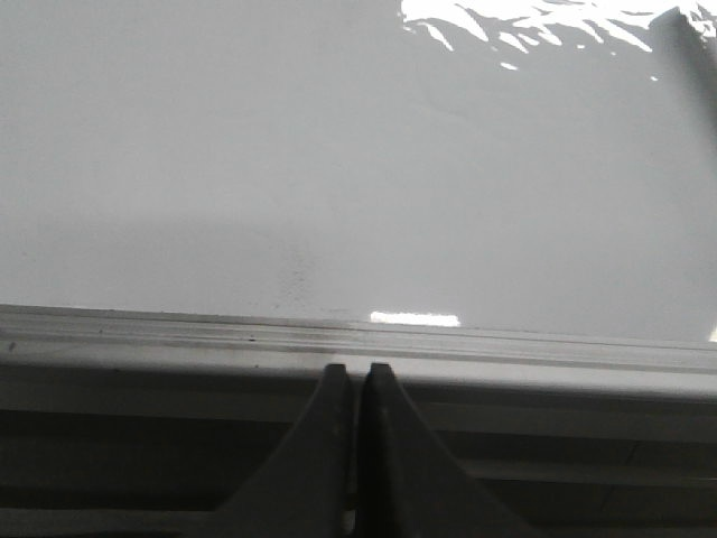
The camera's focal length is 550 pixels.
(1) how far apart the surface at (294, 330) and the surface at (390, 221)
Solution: 2.0in
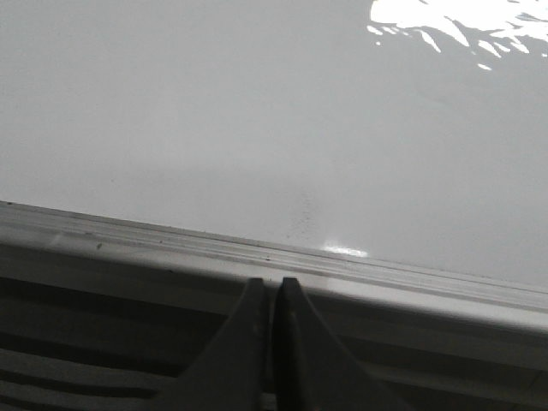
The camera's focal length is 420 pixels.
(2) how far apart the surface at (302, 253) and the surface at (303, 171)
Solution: 1.5in
